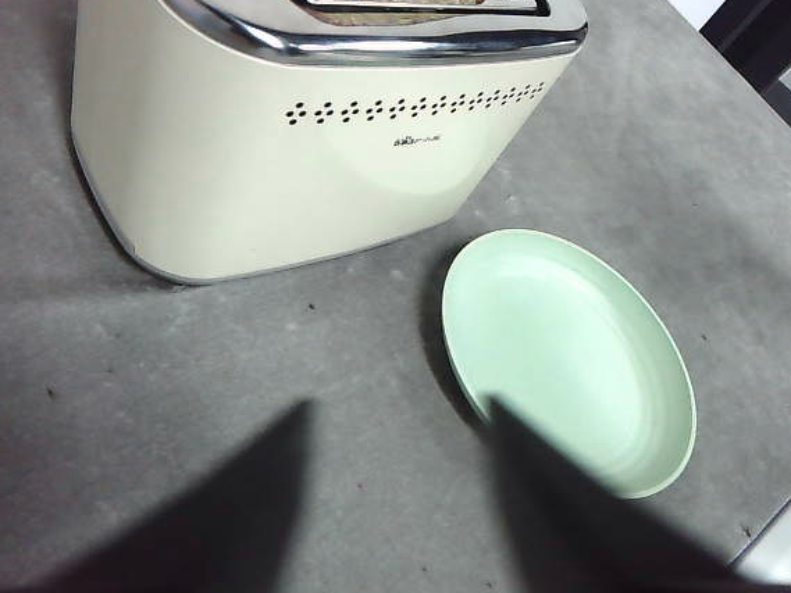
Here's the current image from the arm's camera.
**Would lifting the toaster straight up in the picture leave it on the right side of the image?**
no

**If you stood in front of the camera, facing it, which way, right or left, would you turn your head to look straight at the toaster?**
right

